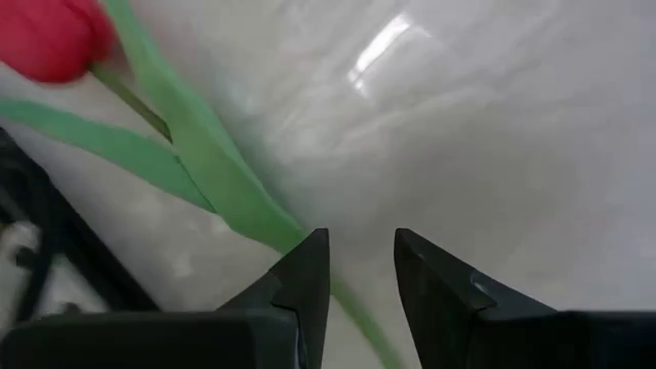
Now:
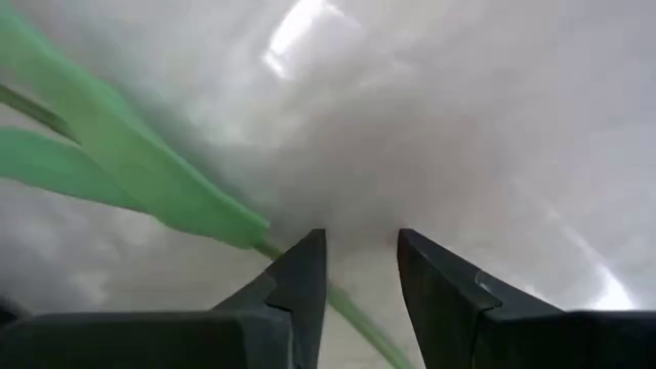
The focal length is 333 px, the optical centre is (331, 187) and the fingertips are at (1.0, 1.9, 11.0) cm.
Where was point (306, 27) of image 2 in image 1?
[392, 46]
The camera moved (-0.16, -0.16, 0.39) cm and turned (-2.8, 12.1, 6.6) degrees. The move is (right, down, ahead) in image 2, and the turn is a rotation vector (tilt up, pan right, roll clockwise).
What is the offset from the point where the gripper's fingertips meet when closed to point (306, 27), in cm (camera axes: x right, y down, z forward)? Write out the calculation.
Match in image 1: (392, 46)
Lens distortion: small
With the camera's turn undone = (392, 46) rotated by (2.8, -12.1, -6.6) degrees = (304, 26)
Parallax in x = 304 - 306 = -2 px, too small to triangulate
Depth by eye ≈ 9.6 cm
Right of the camera = (x - centre x) · depth / focal length = (306 - 331) · 9.6 / 333 = -0.7 cm
Down from the camera = (y - centre y) · depth / focal length = (27 - 187) · 9.6 / 333 = -4.6 cm
Offset = (right, down, depth) - fingertips = (-0.7, -4.6, 9.6) - (1.0, 1.9, 11.0) = (-1.7, -6.5, -1.4) cm
If I closed now, would that point be between the fingertips? no
